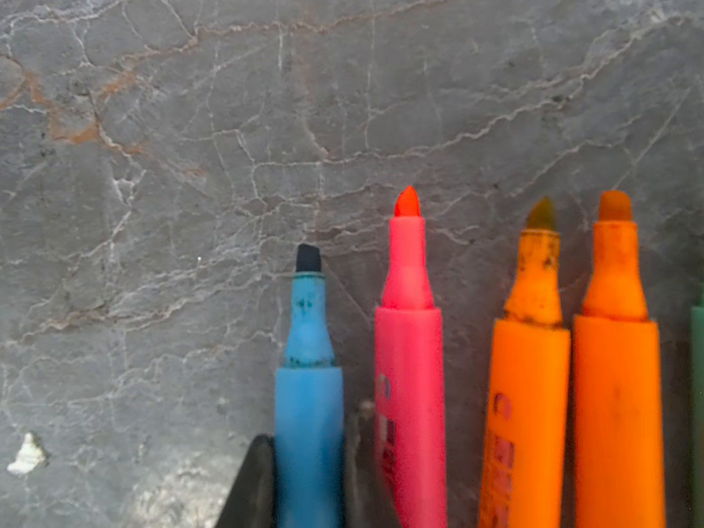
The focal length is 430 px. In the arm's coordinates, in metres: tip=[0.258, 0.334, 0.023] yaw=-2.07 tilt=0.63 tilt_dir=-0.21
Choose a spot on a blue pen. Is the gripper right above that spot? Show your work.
Blue pen: at (309, 428)
Spot straight below the gripper: (302, 460)
Offset right in the image ≈ 0.003 m
Offset up in the image ≈ 0.009 m
Image right, in the arm's axes = (cos(yaw), sin(yaw)) = (cos(-2.07), sin(-2.07)) = (-0.479, -0.878)
Image up, in the arm's axes = (-sin(yaw), cos(yaw)) = (0.878, -0.479)
Move = offset right × image right + offset up × image up = 0.003 × (-0.479, -0.878) + 0.009 × (0.878, -0.479) = (0.006, -0.007) m
Target = tip + move = (0.258, 0.334) + (0.006, -0.007) = (0.264, 0.327) m
Length of the move = √(0.006² + (-0.007)²) = 0.009 m
Lined up (within 0.02 m)? 0.009 < 0.02, so yes
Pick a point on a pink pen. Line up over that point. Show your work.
Pink pen: at (408, 377)
Spot straight below the gripper: (302, 460)
Offset right in the image ≈ 0.024 m
Offset up in the image ≈ 0.017 m
Image right, in the arm's axes = (cos(yaw), sin(yaw)) = (cos(-2.07), sin(-2.07)) = (-0.479, -0.878)
Image up, in the arm's axes = (-sin(yaw), cos(yaw)) = (0.878, -0.479)
Move = offset right × image right + offset up × image up = 0.024 × (-0.479, -0.878) + 0.017 × (0.878, -0.479) = (0.003, -0.029) m
Target = tip + move = (0.258, 0.334) + (0.003, -0.029) = (0.261, 0.305) m
Length of the move = √(0.003² + (-0.029)²) = 0.029 m
Already lined up (within 0.02 m)? 0.029 ≥ 0.02, so no
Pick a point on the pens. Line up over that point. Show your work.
Pens: at (615, 409)
Spot straight below the gripper: (302, 460)
Offset right in the image ≈ 0.064 m
Offset up in the image ≈ 0.012 m
Image right, in the arm's axes = (cos(yaw), sin(yaw)) = (cos(-2.07), sin(-2.07)) = (-0.479, -0.878)
Image up, in the arm's axes = (-sin(yaw), cos(yaw)) = (0.878, -0.479)
Move = offset right × image right + offset up × image up = 0.064 × (-0.479, -0.878) + 0.012 × (0.878, -0.479) = (-0.020, -0.062) m
Target = tip + move = (0.258, 0.334) + (-0.020, -0.062) = (0.238, 0.272) m
Length of the move = √((-0.020)² + (-0.062)²) = 0.065 m
Already lined up (within 0.02 m)? 0.065 ≥ 0.02, so no
